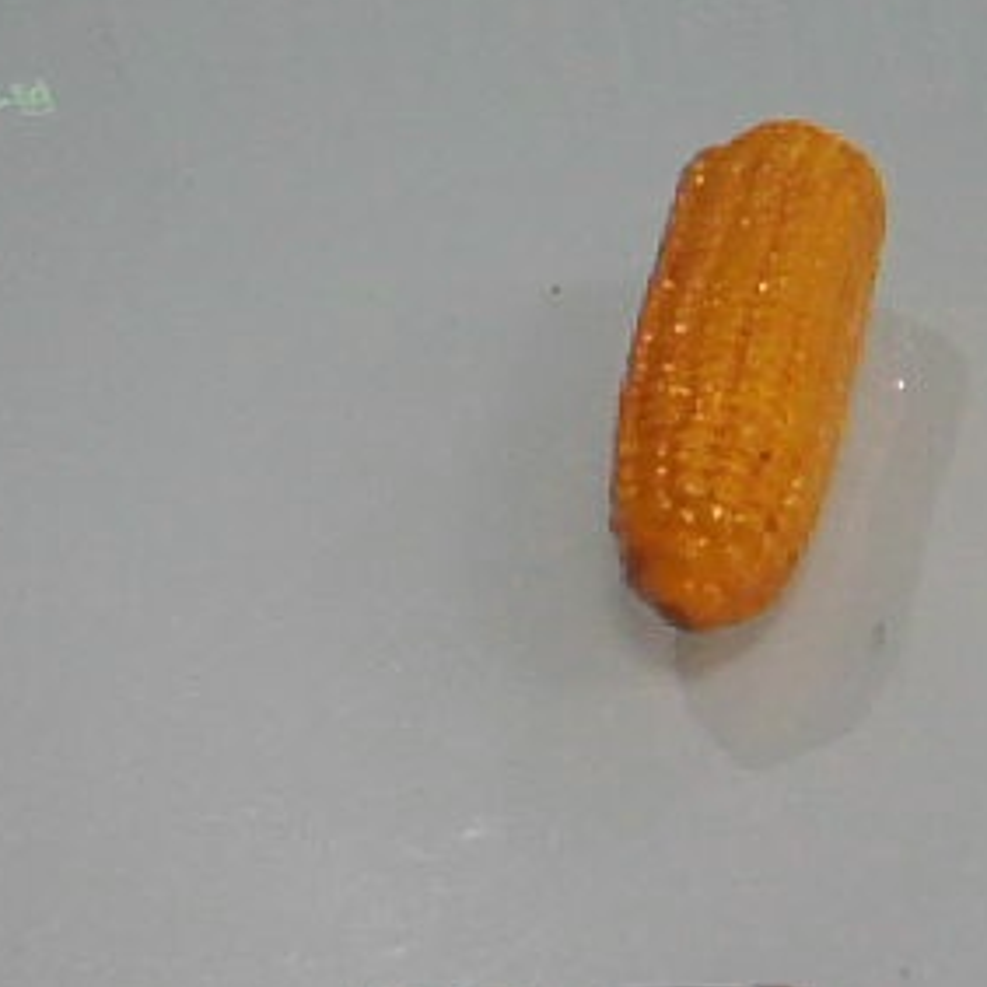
A gripper closing on the corn at column 754, row 372 needs an opening of about 43mm.
The estimated depth of the corn at column 754, row 372 from the camera is 317mm.
